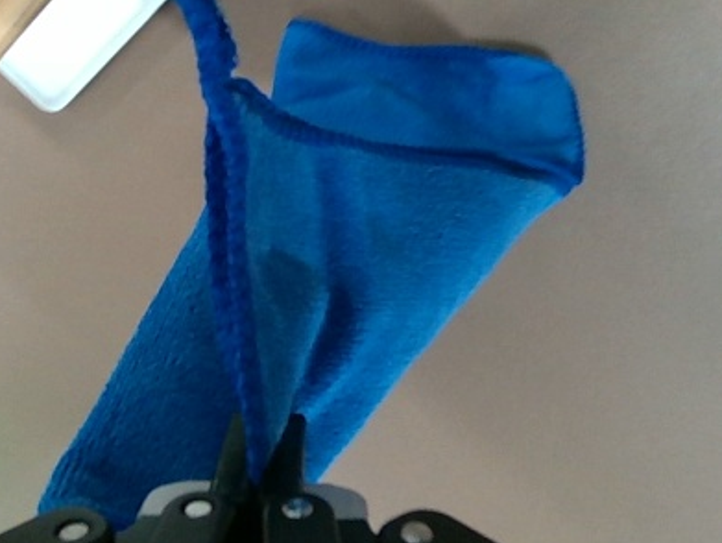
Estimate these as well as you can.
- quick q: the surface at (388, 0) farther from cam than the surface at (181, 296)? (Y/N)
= Y
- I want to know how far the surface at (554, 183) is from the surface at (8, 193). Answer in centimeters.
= 31.0
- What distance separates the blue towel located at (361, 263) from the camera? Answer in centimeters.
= 20.2
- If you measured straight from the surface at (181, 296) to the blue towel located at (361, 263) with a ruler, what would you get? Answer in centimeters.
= 5.1
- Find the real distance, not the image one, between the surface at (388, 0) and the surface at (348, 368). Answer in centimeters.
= 20.5
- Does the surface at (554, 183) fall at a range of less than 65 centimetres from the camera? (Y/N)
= Y
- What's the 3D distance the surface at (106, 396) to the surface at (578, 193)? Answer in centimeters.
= 28.1
